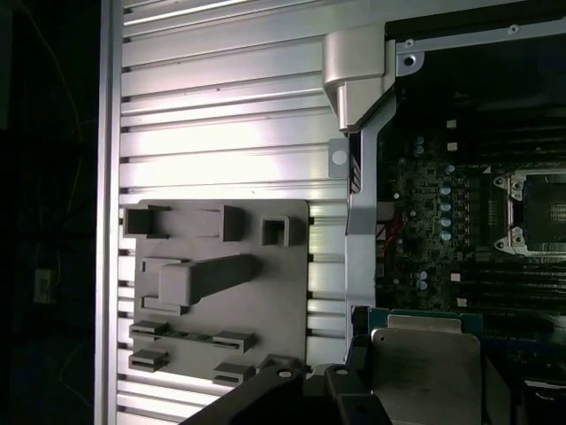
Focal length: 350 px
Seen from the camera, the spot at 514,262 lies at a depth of 276 mm.
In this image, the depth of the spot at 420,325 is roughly 161 mm.
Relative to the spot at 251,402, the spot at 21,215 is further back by 1420 mm.
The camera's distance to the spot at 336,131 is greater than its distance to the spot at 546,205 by 69 mm.
